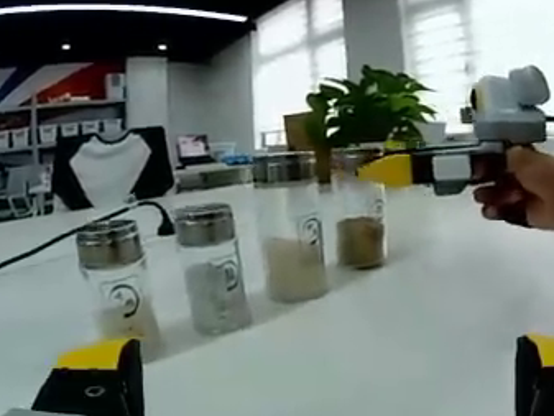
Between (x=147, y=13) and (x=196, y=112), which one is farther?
(x=196, y=112)

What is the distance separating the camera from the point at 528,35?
1640 mm

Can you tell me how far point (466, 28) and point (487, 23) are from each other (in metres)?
0.18

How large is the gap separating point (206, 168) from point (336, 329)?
2855mm

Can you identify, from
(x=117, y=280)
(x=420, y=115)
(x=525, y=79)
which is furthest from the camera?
(x=420, y=115)

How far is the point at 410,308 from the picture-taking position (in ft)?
0.79

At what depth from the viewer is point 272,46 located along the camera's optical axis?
3.89m

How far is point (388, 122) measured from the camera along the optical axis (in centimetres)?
91.0

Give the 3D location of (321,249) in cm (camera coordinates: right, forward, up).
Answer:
(3.6, 28.3, -3.4)

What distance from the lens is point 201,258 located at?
22.9 cm

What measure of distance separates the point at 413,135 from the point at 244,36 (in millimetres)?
4086

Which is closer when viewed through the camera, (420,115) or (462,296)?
(462,296)

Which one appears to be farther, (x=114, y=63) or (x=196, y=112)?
(x=196, y=112)

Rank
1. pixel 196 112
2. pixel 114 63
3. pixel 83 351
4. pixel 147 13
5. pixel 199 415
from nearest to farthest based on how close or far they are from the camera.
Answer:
pixel 83 351, pixel 199 415, pixel 147 13, pixel 114 63, pixel 196 112

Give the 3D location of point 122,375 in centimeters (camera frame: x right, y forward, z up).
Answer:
(-4.7, 8.5, -4.8)

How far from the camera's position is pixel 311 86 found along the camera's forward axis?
3.46 m

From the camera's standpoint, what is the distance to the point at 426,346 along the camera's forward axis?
0.19 m

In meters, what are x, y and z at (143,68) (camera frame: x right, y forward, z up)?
(-2.120, 4.762, 2.089)

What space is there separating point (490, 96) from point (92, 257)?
32.8 centimetres

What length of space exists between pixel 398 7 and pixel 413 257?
2.80 m

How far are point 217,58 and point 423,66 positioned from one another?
3506mm

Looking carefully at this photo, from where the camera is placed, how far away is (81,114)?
13.862 ft

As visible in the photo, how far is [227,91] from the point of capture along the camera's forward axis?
4.79m
